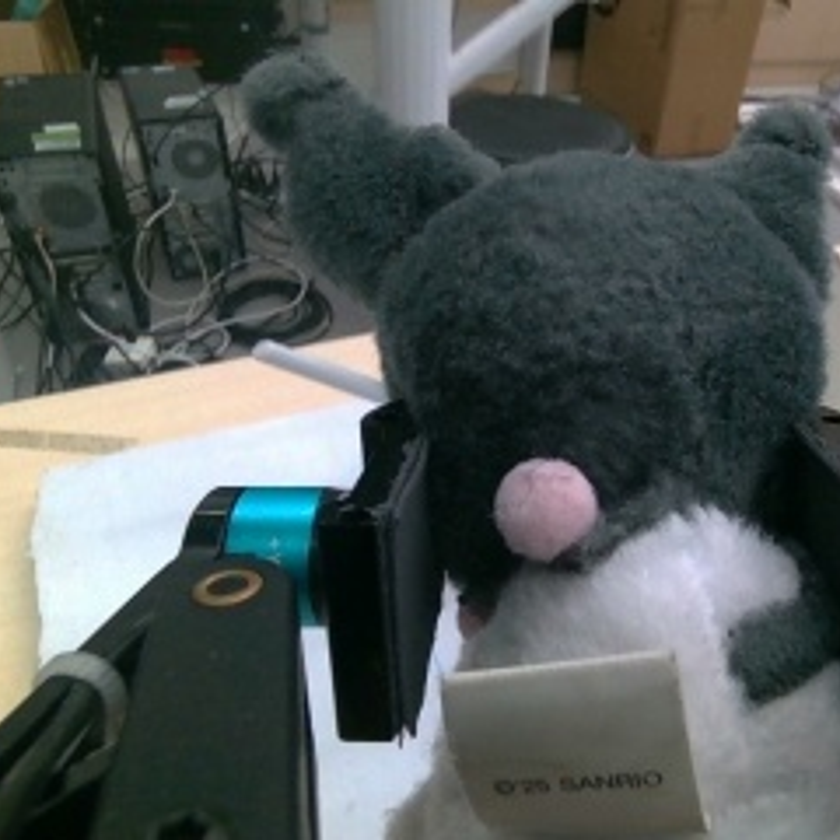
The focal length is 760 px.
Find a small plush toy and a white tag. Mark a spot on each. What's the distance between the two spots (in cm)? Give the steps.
Small plush toy: pixel (593, 288), depth ≈ 7.9 cm
White tag: pixel (568, 729), depth ≈ 6.4 cm
Gap in the image plane ≈ 4.0 cm
Depth gap = 7.9 − 6.4 = 1.5 cm
Straight-line distance = √(gap in the image plane² + depth gap²) = √(4.0² + 1.5²) = 4.3 cm
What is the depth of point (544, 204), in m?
0.08
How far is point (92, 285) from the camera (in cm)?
140.5
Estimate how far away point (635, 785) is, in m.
0.06
